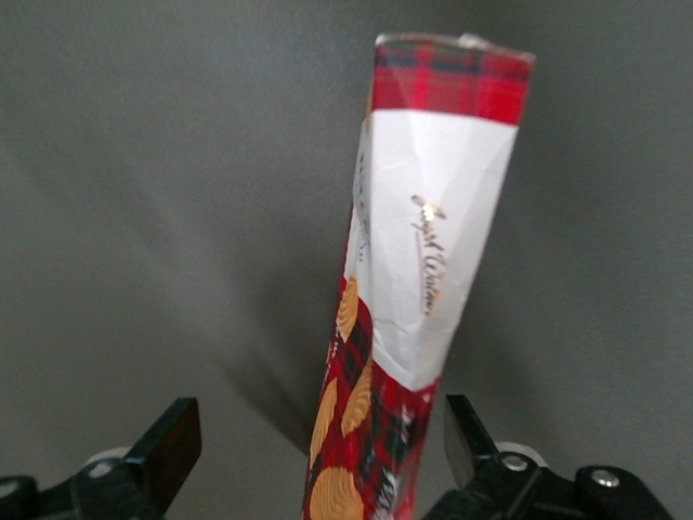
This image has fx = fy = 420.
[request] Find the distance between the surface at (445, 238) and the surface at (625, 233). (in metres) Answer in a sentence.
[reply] The surface at (445, 238) and the surface at (625, 233) sit about 0.159 m from each other.
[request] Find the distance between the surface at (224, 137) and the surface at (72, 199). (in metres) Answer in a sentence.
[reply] The surface at (224, 137) and the surface at (72, 199) sit about 0.090 m from each other.
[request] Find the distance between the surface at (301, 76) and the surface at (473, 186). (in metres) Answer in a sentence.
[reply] The surface at (301, 76) and the surface at (473, 186) sit about 0.131 m from each other.
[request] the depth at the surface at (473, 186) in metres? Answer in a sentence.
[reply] From the viewpoint of this photo, the surface at (473, 186) is 0.113 m away.
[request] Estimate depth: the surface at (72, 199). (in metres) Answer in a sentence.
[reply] In camera coordinates, the surface at (72, 199) has a depth of 0.223 m.
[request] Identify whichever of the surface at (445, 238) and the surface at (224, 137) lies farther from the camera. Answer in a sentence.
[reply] Measured from the camera, the farther of the surface at (445, 238) and the surface at (224, 137) is the surface at (224, 137).
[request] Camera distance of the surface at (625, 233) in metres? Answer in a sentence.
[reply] From the viewpoint of this photo, the surface at (625, 233) is 0.220 m away.
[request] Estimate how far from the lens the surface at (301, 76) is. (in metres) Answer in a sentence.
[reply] Measured from the camera, the surface at (301, 76) is 0.207 m away.
